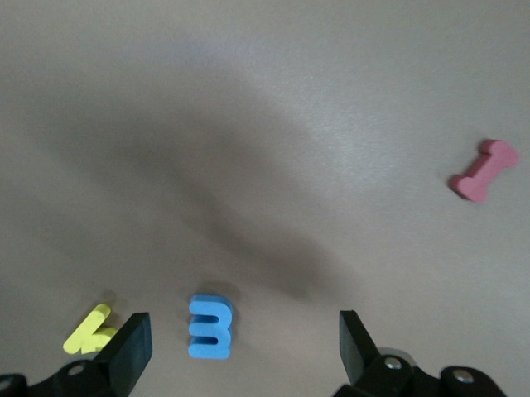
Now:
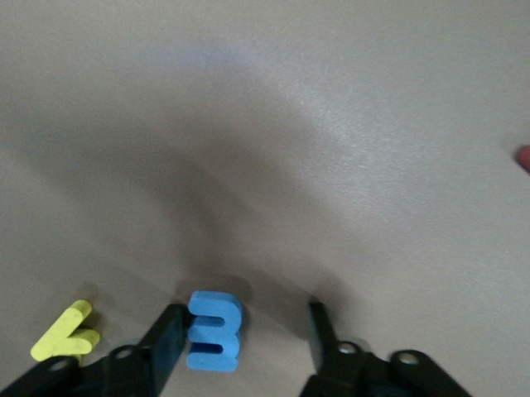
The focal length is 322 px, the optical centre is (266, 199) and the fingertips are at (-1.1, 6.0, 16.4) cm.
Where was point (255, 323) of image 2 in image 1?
[245, 319]
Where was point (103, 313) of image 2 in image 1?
[120, 313]
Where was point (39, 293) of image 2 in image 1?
[66, 299]
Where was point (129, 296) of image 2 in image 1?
[141, 299]
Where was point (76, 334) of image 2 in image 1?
[99, 331]
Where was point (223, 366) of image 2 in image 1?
[218, 354]
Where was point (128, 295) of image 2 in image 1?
[140, 299]
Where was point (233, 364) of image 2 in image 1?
[226, 352]
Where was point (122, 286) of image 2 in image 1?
[135, 292]
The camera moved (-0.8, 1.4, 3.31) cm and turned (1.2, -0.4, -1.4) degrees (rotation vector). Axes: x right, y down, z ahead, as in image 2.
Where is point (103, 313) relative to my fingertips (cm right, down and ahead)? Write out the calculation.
Match in image 1: (120, 313)
Lens distortion: small
With the camera's turn undone = (120, 313) rotated by (-1.2, 0.4, 1.4) degrees = (119, 317)
Shift in x = 119 - 103 = 16 px
Pixels from centre = 119 - 266 = -147 px
Depth = (focal length * move right - pixels from centre * move ahead) / shift = (322 * (-0.8) - (-147) * 3.31) / 16 = (-257.6 - (-486.57)) / 16 = 228.97 / 16 = 14.3 cm
Right of the camera = (x - centre x) * depth / focal length = (103 - 266) * 14.3 / 322 = -7.2 cm
Down from the camera = (y - centre y) * depth / focal length = (313 - 199) * 14.3 / 322 = 5.1 cm
From the fingertips = (right, down, depth) - fingertips = (-7.2, 5.1, 14.3) - (-1.1, 6.0, 16.4) = (-6.1, -0.9, -2.1) cm
Between the fingers? no
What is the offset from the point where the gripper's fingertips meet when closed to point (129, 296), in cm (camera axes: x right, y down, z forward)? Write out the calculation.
Match in image 1: (141, 299)
Lens distortion: small
With the camera's turn undone = (141, 299) rotated by (-1.2, 0.4, 1.4) degrees = (140, 303)
Shift in x = 140 - 129 = 11 px
Pixels from centre = 140 - 266 = -126 px
Depth = (focal length * move right - pixels from centre * move ahead) / shift = (322 * (-0.8) - (-126) * 3.31) / 11 = (-257.6 - (-417.06)) / 11 = 159.46 / 11 = 14.5 cm
Right of the camera = (x - centre x) * depth / focal length = (129 - 266) * 14.5 / 322 = -6.2 cm
Down from the camera = (y - centre y) * depth / focal length = (296 - 199) * 14.5 / 322 = 4.4 cm
From the fingertips = (right, down, depth) - fingertips = (-6.2, 4.4, 14.5) - (-1.1, 6.0, 16.4) = (-5.1, -1.6, -1.9) cm
Between the fingers? no
